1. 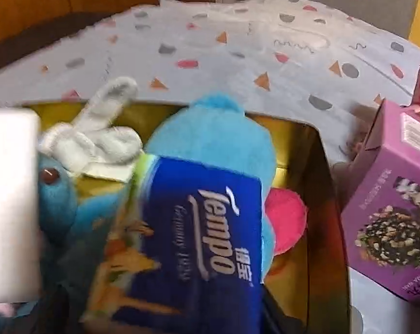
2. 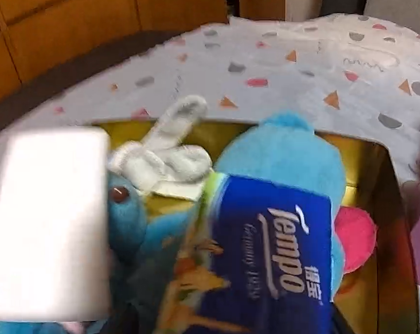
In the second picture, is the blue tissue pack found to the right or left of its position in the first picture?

right

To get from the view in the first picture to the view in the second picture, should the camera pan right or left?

left

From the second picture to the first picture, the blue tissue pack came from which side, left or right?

right

